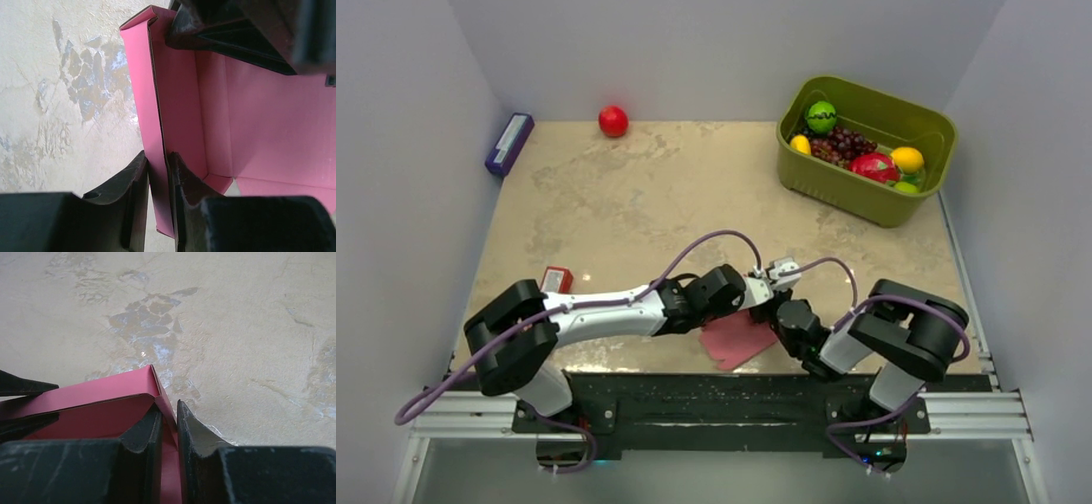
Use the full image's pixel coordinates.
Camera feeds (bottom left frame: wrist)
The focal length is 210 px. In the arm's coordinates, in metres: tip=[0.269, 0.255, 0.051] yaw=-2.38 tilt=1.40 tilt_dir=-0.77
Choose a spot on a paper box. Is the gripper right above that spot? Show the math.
Paper box: at (105, 393)
Going straight down, the gripper lands at: (170, 406)
Error right in the picture ≈ -0.026 m
Error up in the picture ≈ -0.010 m, ignoring height (the point only appears above the landing spot because of the viewpoint)
Picture right, in the arm's axes = (cos(yaw), sin(yaw)) = (cos(-2.38), sin(-2.38)) = (-0.724, -0.690)
Picture up, in the arm's axes = (-sin(yaw), cos(yaw)) = (0.690, -0.724)
Move = error right * picture right + error up * picture up = -0.026 * (-0.724, -0.690) + (-0.010) * (0.690, -0.724) = (0.012, 0.025) m
New position = tip + move = (0.269, 0.255) + (0.012, 0.025) = (0.281, 0.280) m
Distance to move = sqrt(0.012^2 + 0.025^2) = 0.028 m
Lined up (within 0.02 m)? 0.028 >= 0.02, so no
